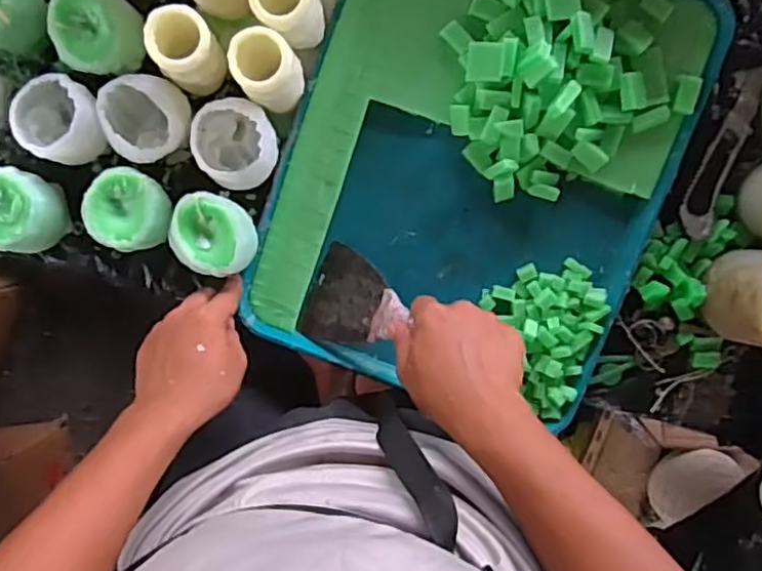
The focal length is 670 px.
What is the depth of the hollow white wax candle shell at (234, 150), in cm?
59.8
